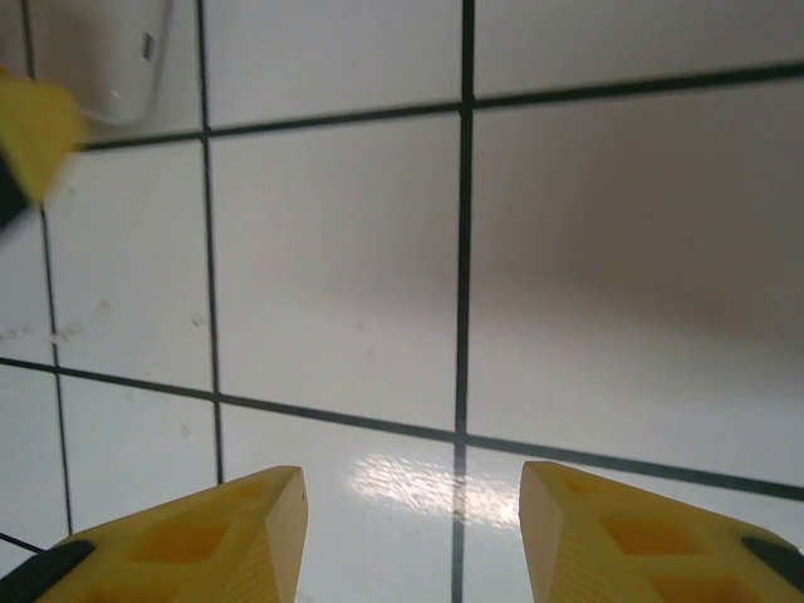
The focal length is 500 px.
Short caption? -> Gripper over a tiled surface
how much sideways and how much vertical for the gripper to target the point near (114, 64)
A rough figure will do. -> 5 inches left, then 3 inches up
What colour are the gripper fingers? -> The gripper fingers are yellow.
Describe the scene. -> A surface of white square tiles with dark grout lines fills the view, with a bright reflection near the bottom. Two yellow gripper fingers reach in from the lower corners, and a blurry yellow and black shape is at the left edge. Part of a pale, rounded object shows at the top left.
